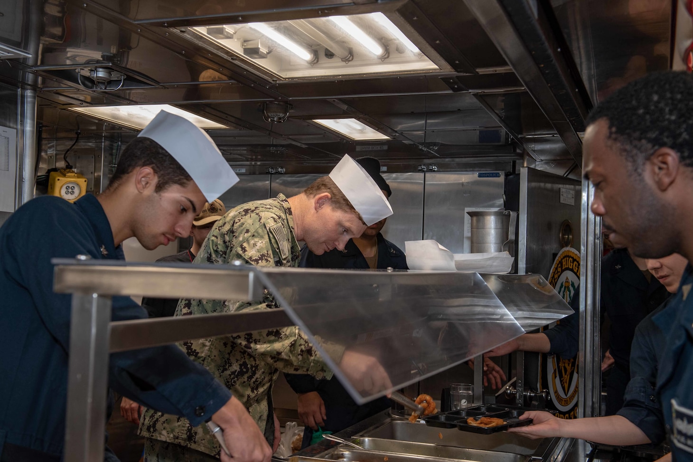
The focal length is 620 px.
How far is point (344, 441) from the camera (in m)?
2.049
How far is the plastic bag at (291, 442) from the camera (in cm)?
330.5
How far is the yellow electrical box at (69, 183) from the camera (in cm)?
404.7
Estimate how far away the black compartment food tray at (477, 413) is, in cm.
212.3
